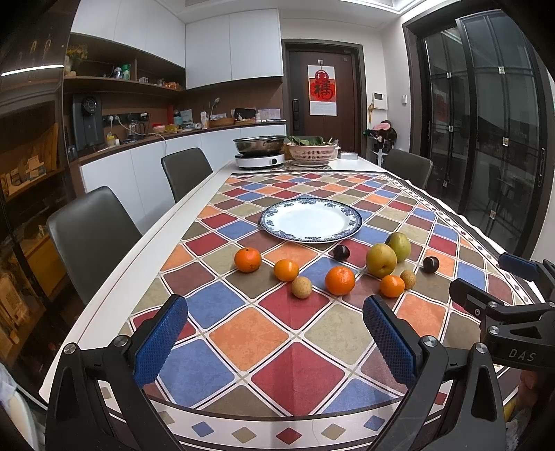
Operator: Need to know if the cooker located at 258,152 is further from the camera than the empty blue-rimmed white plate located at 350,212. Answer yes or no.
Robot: Yes
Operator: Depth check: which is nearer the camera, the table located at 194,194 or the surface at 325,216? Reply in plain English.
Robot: Should be the surface at 325,216.
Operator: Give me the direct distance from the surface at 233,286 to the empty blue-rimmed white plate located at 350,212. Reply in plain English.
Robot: Roughly 31.3 centimetres.
